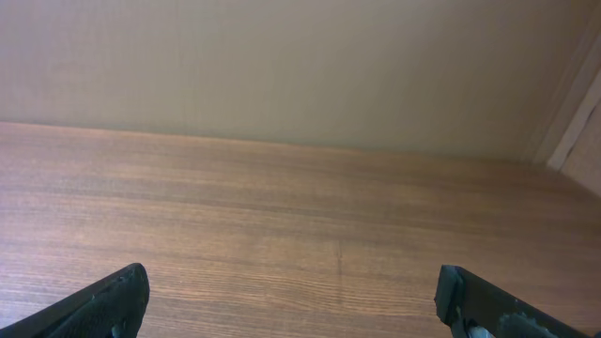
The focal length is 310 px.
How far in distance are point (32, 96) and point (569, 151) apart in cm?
108.5

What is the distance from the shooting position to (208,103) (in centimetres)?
60.6

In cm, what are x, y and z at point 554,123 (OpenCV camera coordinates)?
(51.9, -9.0, 60.9)

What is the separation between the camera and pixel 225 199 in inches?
17.16

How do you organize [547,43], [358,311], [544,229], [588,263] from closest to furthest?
[358,311]
[588,263]
[544,229]
[547,43]

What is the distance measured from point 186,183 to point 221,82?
22.7cm

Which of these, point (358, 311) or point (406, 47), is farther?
point (406, 47)

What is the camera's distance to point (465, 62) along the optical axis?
1.835ft

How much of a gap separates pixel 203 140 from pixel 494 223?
0.521 m

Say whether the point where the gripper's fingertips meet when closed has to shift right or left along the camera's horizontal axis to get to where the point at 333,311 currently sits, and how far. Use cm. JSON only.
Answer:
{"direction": "right", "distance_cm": 3.4}

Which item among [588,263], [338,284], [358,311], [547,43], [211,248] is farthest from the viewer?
[547,43]

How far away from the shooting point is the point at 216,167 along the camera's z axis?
0.516 meters

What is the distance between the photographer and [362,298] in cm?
30.3

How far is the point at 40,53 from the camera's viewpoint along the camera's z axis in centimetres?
56.5

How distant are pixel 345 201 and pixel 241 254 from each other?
18.1 cm

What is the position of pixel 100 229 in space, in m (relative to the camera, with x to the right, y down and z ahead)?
(-0.234, 0.073, 0.360)

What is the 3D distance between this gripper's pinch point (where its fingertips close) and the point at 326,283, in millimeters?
239

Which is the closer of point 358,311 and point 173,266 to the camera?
point 358,311

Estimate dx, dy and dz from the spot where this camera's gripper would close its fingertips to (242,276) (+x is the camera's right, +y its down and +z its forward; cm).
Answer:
(-5.7, 7.8, 22.0)

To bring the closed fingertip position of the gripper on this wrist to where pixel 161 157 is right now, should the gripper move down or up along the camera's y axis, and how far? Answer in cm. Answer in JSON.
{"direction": "up", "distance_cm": 5.4}

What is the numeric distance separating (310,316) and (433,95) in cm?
48.6

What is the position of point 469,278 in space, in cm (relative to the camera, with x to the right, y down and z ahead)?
(4.7, 3.0, 8.3)

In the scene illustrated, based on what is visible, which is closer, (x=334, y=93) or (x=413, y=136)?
(x=334, y=93)

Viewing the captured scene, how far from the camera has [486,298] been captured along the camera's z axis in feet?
0.243

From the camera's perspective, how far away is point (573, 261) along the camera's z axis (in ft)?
1.228

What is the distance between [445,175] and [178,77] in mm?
534

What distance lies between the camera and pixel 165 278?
0.305 m
